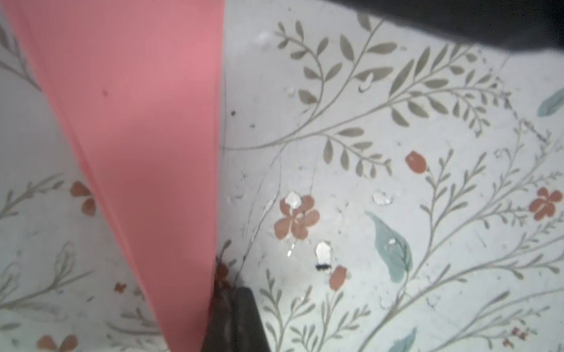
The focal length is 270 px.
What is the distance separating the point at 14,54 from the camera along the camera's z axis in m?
0.062

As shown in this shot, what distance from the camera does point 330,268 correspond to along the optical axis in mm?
109

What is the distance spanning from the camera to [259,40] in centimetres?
8.1

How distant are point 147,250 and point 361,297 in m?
0.083

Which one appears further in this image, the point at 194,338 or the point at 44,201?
the point at 194,338

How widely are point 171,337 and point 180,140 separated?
0.221ft

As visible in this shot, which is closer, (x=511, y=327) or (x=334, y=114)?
(x=334, y=114)

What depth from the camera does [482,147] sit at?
115 millimetres

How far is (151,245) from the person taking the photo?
0.086 m

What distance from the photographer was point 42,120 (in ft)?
0.222

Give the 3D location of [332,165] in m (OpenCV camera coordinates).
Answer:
(0.017, -0.004, 0.099)

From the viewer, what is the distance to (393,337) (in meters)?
0.125

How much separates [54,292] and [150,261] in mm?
33

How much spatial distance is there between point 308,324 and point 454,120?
0.090 m

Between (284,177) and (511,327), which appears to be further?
(511,327)

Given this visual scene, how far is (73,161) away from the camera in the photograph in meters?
0.073

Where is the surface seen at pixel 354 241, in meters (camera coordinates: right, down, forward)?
(0.026, 0.022, 0.109)
